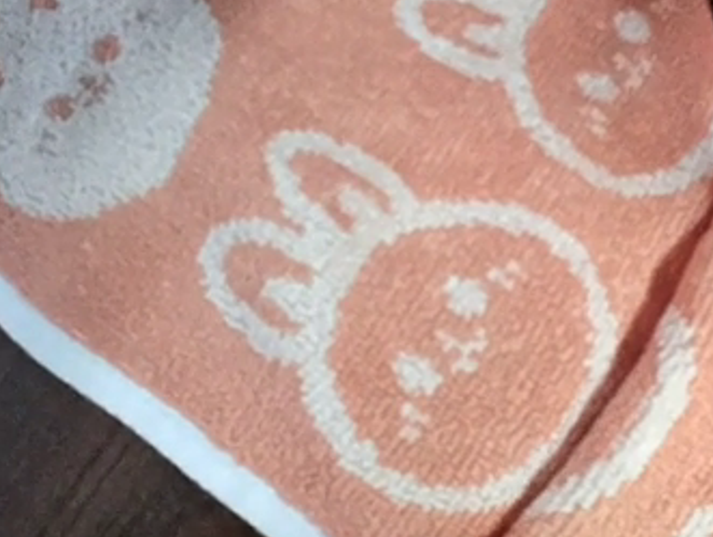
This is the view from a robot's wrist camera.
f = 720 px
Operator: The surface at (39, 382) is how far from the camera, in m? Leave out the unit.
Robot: 0.124
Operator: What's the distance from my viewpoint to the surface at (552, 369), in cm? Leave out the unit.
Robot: 10.6
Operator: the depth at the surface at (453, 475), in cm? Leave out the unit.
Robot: 10.2
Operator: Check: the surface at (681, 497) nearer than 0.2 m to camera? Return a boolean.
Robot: True
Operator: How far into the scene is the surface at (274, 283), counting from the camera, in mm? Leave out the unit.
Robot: 111
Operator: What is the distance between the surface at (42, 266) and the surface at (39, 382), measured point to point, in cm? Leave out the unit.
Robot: 2.4
